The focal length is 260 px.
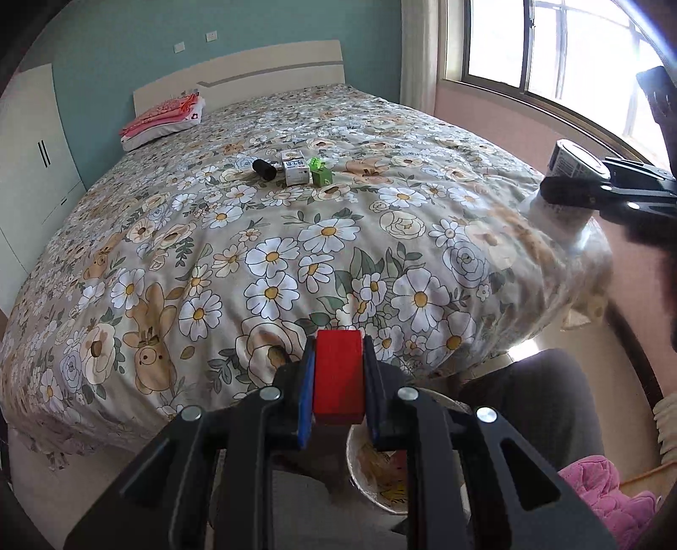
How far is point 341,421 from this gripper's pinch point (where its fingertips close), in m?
0.04

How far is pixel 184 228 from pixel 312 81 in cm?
197.5

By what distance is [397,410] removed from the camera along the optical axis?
7.2 cm

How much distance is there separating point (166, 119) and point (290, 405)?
6.442 feet

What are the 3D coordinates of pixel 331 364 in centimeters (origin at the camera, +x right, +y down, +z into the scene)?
(-0.4, 3.4, 10.1)

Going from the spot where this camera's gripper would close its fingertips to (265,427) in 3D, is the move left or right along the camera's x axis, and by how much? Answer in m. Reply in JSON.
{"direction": "left", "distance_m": 0.021}

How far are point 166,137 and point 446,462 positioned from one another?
197.2 cm

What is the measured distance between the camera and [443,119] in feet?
5.39

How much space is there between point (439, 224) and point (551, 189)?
237mm

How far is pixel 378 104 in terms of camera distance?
3.568 ft

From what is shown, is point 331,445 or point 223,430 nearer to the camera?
point 223,430

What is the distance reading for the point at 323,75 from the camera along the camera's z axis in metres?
1.64

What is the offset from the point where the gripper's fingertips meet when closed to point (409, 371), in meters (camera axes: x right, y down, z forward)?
(0.087, 0.081, 0.181)

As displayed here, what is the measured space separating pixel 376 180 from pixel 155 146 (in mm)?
1551

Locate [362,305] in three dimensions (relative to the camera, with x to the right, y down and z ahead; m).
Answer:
(0.024, 0.027, 0.294)

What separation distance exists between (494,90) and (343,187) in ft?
5.70

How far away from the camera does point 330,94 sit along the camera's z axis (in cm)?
143.2

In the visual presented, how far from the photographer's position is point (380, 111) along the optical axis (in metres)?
0.96

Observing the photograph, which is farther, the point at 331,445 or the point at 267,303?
the point at 331,445

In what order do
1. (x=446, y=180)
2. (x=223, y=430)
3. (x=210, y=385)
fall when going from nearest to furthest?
(x=223, y=430)
(x=210, y=385)
(x=446, y=180)

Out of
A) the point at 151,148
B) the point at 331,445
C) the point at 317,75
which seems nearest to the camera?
the point at 331,445

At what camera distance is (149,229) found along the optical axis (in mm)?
429

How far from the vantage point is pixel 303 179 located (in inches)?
18.96

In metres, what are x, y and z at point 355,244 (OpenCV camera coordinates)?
(0.018, -0.047, 0.330)

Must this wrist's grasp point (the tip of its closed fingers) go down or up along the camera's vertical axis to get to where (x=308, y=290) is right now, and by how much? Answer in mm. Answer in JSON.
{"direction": "up", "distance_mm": 25}

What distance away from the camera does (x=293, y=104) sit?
127.2 cm

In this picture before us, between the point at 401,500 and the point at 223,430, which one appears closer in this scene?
the point at 223,430
